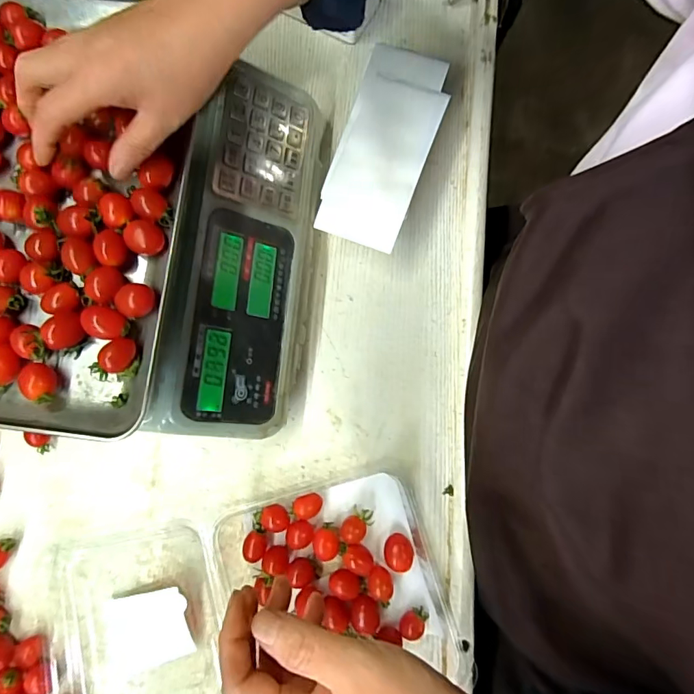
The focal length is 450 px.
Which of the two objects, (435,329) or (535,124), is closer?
(435,329)

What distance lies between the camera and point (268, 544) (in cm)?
40.9

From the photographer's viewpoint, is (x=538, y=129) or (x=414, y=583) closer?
(x=414, y=583)

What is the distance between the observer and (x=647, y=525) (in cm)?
22.1

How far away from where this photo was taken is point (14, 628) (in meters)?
0.402

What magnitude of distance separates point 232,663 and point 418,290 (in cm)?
33.3

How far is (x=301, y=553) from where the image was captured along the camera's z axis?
410 millimetres

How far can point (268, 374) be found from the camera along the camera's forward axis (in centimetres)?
39.3

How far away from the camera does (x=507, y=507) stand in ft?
1.099

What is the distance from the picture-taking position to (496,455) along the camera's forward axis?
32.1 centimetres

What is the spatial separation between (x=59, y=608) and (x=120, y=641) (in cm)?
6.6

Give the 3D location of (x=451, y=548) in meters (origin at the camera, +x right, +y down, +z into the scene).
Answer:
(0.087, 0.174, 0.422)

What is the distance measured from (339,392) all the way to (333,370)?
0.85 inches

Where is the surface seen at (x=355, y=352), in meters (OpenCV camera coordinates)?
(0.004, 0.003, 0.445)

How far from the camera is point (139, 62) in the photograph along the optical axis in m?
0.244

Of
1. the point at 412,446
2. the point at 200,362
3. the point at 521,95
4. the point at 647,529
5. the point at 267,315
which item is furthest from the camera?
the point at 521,95

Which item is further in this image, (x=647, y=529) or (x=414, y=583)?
(x=414, y=583)

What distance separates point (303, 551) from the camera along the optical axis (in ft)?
1.345

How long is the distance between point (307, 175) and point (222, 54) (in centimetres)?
16.8

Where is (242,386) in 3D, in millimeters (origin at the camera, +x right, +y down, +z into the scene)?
(-92, 32, 379)

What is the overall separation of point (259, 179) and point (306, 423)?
231 millimetres

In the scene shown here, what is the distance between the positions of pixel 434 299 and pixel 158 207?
27.1cm

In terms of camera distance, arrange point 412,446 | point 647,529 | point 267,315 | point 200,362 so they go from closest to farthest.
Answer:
point 647,529 → point 200,362 → point 267,315 → point 412,446
